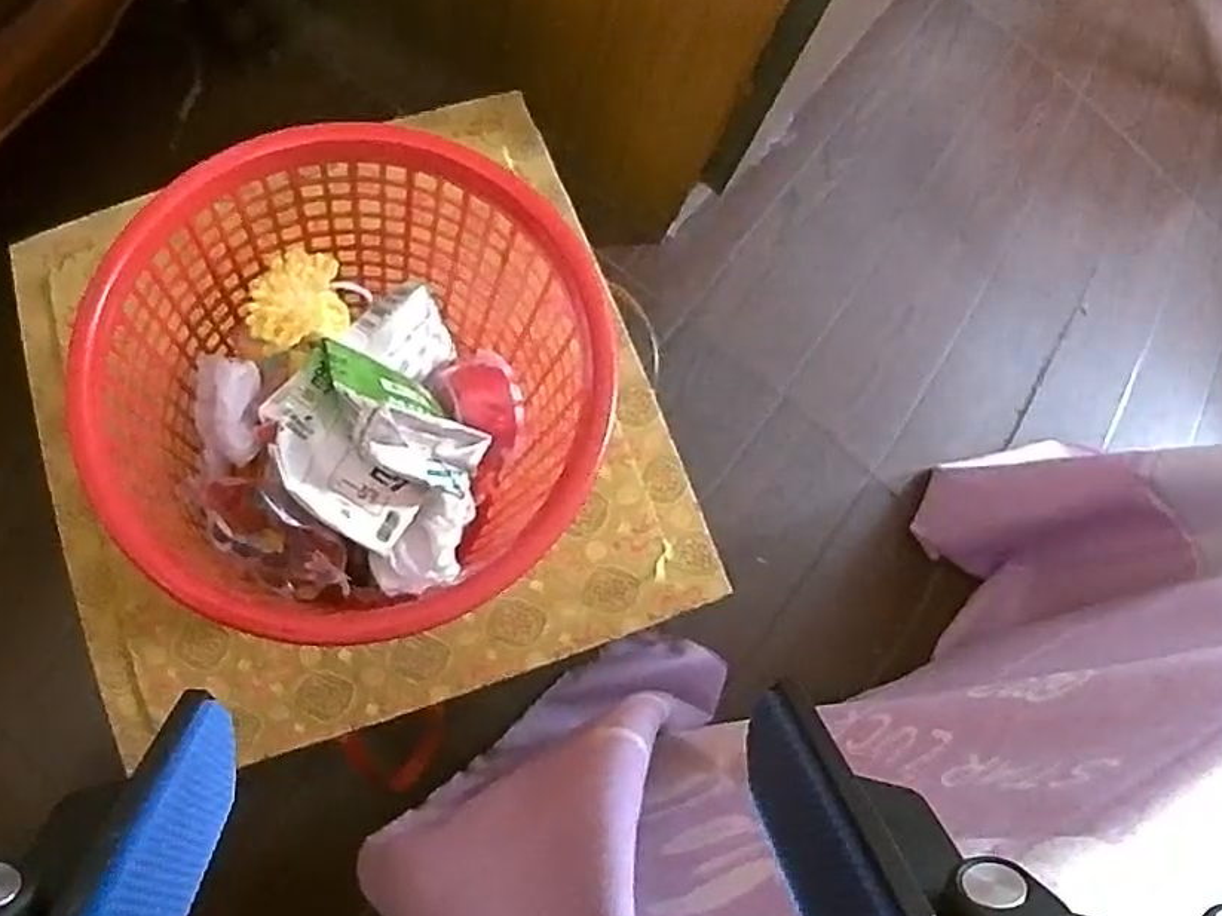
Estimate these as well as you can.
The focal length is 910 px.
Between the red basket and the pink cloth, the nearer to the camera turns out to be the pink cloth.
The physical width of the red basket comes out to 0.212 m.
